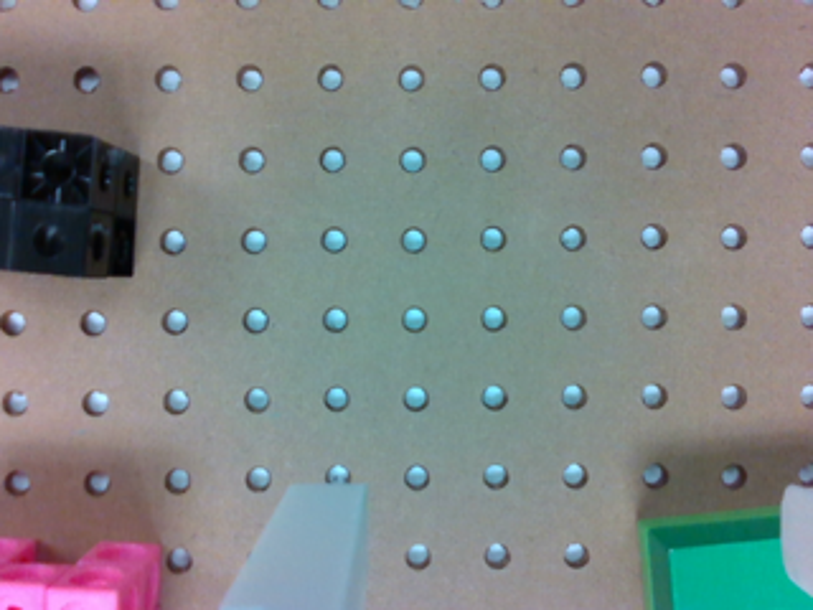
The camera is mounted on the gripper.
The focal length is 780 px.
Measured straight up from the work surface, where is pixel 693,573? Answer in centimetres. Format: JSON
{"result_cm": 3.1}
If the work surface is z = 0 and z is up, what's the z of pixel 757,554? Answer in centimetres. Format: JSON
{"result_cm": 3.0}
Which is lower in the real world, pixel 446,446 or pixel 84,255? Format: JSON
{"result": "pixel 446,446"}
